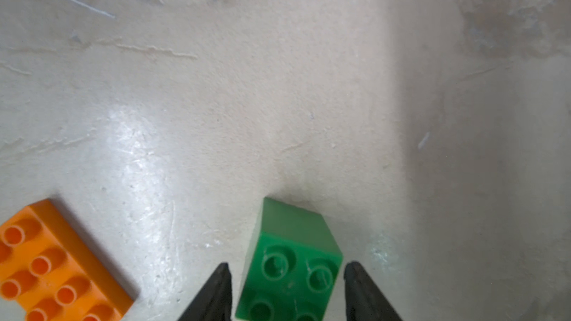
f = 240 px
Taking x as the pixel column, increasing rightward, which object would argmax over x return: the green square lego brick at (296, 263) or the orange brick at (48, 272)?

the green square lego brick

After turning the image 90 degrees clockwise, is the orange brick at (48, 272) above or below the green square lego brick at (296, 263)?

above

